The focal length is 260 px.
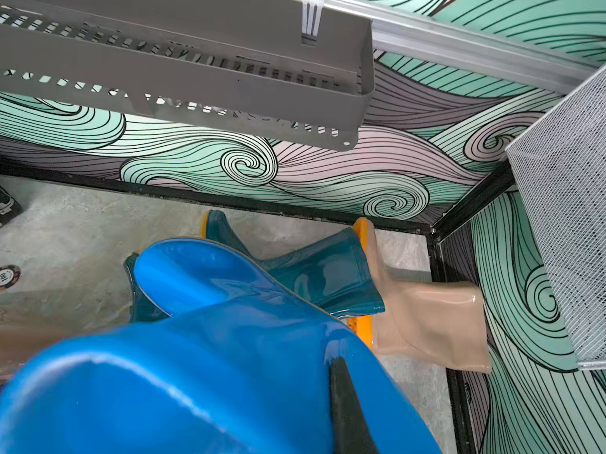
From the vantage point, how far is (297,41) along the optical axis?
0.965 feet

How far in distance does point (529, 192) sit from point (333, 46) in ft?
1.01

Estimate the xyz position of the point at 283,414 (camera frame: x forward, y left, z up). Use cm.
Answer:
(6.3, 0.4, -4.2)

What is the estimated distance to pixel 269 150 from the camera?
1.664ft

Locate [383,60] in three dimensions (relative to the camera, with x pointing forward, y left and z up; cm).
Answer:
(33.9, -10.9, 20.6)

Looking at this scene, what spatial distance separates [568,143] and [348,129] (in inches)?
10.64

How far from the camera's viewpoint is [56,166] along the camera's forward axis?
0.60 m

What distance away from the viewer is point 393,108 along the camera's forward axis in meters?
0.40

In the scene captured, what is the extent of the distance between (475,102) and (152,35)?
1.399 ft

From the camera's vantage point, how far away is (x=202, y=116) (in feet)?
0.82

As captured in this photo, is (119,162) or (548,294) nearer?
(548,294)

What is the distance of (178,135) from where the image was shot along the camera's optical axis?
0.50m

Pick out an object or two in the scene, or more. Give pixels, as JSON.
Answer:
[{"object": "raised blue boot", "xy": [202, 376]}]

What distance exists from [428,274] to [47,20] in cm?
70.8

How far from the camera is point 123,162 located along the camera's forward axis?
0.57 meters

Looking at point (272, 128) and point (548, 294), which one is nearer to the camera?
point (272, 128)

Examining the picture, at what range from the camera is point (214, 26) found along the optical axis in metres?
0.29

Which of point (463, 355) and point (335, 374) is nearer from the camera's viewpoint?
point (335, 374)
